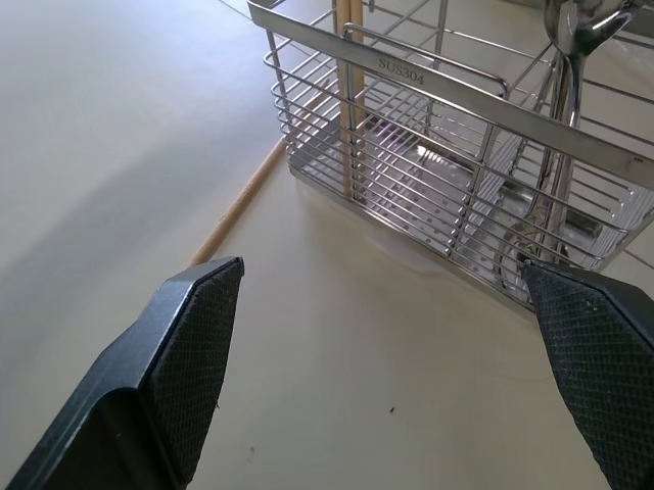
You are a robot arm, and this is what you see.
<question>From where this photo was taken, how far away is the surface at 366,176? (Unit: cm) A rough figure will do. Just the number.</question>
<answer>27</answer>
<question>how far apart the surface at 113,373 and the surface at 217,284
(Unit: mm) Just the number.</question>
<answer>29</answer>
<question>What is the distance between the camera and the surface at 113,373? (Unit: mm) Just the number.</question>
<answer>58</answer>
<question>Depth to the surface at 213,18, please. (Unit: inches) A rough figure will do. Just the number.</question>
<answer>19</answer>
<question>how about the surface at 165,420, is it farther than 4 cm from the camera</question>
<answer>Yes</answer>
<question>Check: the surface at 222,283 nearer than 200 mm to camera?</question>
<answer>Yes</answer>
